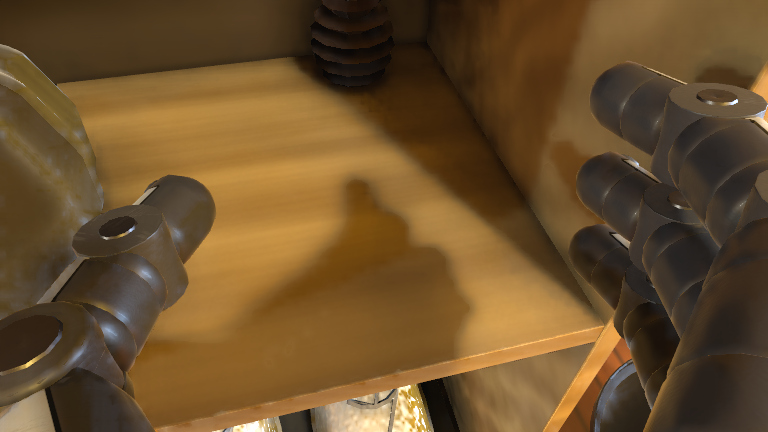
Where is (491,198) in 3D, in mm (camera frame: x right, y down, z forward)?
(53, -9, 252)

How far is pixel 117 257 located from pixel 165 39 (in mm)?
257

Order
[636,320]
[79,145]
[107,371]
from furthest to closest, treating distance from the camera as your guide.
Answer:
1. [79,145]
2. [636,320]
3. [107,371]

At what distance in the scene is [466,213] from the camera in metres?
0.245

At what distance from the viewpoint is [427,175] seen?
0.263 m

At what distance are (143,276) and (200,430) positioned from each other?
3.91 inches

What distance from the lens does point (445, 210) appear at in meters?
0.246

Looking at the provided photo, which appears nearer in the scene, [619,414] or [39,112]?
[39,112]

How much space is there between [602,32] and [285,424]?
405 millimetres

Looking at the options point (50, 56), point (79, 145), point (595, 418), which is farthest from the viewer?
point (595, 418)

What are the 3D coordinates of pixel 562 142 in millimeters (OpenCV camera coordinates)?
(74, -30, 210)

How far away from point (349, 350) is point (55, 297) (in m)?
0.116

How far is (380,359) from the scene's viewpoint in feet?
0.628

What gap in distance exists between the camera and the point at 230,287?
0.701ft

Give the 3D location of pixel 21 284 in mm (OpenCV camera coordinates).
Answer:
(-125, 24, 174)

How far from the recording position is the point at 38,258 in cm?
17.9

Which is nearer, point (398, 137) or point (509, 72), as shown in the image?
point (509, 72)

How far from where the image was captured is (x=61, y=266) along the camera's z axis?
0.190m

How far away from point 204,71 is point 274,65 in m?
0.045

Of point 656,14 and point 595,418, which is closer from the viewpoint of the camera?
point 656,14

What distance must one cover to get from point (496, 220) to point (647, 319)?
5.09 inches

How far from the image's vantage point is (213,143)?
0.919ft

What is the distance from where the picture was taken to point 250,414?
0.182 meters
